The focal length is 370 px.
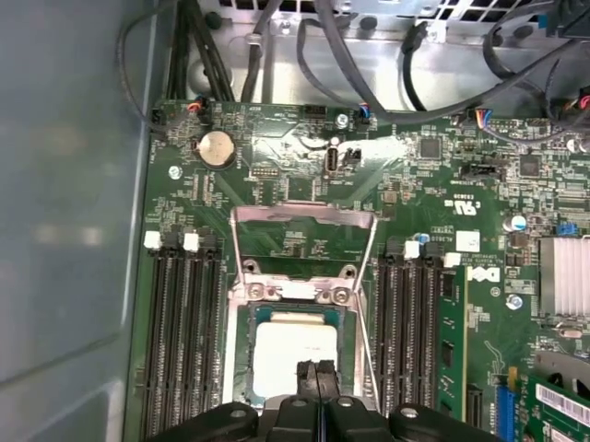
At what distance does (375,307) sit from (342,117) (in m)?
0.109

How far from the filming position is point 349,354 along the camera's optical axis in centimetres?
19.8

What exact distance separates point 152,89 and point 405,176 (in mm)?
156

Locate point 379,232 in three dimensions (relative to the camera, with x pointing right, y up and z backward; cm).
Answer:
(4.8, -0.4, -20.6)

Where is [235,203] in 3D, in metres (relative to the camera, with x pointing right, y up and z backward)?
(-0.033, 0.012, -0.209)

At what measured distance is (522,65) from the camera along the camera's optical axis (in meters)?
0.231

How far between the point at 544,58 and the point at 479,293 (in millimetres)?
132

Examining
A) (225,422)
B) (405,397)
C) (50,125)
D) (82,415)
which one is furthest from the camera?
(405,397)

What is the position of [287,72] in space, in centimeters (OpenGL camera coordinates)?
(-0.4, 9.7, -23.1)

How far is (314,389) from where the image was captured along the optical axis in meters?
0.126

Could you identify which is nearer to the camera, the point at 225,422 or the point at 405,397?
the point at 225,422

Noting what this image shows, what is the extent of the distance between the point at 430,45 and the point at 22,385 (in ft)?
0.887

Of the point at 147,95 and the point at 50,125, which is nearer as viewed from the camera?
the point at 50,125

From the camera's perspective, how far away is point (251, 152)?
21.1 cm

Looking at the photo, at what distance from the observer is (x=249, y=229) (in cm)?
20.7

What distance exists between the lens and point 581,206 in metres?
0.208

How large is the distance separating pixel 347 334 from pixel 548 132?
16.7cm

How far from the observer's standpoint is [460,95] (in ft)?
0.751

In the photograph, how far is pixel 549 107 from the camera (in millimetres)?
210

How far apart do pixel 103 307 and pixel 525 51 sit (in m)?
0.290

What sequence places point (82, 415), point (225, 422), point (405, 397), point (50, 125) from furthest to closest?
1. point (405, 397)
2. point (82, 415)
3. point (50, 125)
4. point (225, 422)

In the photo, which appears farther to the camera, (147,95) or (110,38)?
(147,95)

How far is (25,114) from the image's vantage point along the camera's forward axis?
119 mm
